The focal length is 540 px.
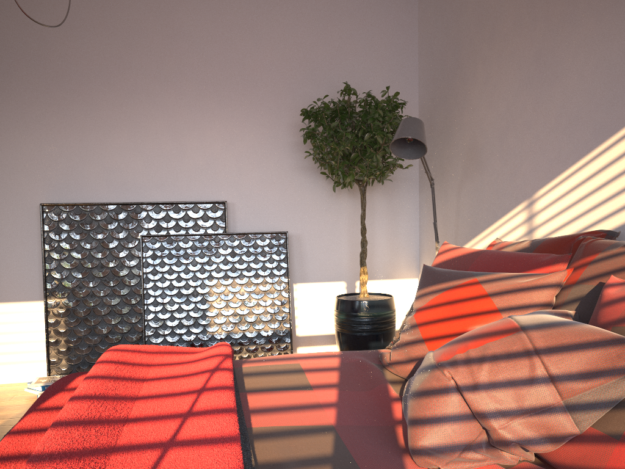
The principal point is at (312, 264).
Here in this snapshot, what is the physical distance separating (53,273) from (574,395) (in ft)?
11.2

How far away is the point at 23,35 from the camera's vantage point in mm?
3630

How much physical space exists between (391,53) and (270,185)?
1374 mm

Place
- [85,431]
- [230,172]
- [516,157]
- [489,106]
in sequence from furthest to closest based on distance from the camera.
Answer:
[230,172], [489,106], [516,157], [85,431]

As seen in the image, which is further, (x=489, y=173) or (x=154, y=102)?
(x=154, y=102)

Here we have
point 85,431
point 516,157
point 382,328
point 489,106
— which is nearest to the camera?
point 85,431

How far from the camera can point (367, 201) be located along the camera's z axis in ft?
13.7

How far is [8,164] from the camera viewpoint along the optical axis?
3675mm

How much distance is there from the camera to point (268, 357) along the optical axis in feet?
7.10

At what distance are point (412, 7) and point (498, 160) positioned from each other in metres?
1.75

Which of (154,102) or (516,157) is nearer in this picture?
(516,157)

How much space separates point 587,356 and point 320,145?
260 centimetres

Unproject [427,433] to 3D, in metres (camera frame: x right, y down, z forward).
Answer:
(0.27, 0.40, 1.26)

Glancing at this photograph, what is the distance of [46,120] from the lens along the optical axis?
12.1 ft

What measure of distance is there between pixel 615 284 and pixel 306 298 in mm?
2716

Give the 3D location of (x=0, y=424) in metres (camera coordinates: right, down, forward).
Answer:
(-1.73, 0.89, 3.00)

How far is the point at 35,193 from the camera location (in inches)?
146

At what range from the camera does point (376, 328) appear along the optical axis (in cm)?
365

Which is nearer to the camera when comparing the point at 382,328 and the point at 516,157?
the point at 516,157

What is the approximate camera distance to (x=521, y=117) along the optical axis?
9.28 ft

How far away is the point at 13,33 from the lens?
3.62m

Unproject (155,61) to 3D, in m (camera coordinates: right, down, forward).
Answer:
(-1.10, -1.42, 3.80)

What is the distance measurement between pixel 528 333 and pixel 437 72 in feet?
9.65
